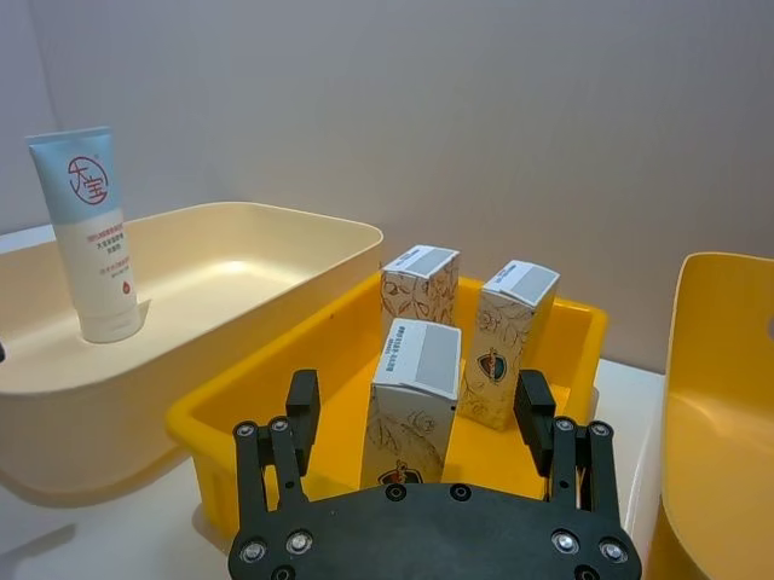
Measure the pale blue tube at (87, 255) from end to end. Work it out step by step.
Real size ≈ 17.4 cm
Opposite edges: (68, 132), (101, 341)
Size in pixels = √((101 − 68)² + (341 − 132)²) = 212 px
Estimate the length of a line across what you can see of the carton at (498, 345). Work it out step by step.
Real size ≈ 11.1 cm
Opposite edges: (473, 418), (528, 263)
Size in pixels = √((528 − 473)² + (418 − 263)²) = 164 px
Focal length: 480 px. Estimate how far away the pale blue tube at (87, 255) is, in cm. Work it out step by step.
Distance = focal length × real size / size in pixels = 480 × 17.4 / 212 = 39.4 cm
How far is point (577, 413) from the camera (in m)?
0.232
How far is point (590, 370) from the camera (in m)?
0.268
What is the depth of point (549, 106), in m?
0.374
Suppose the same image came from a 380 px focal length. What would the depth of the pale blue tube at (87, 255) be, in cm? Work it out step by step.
Distance = focal length × real size / size in pixels = 380 × 17.4 / 212 = 31.2 cm
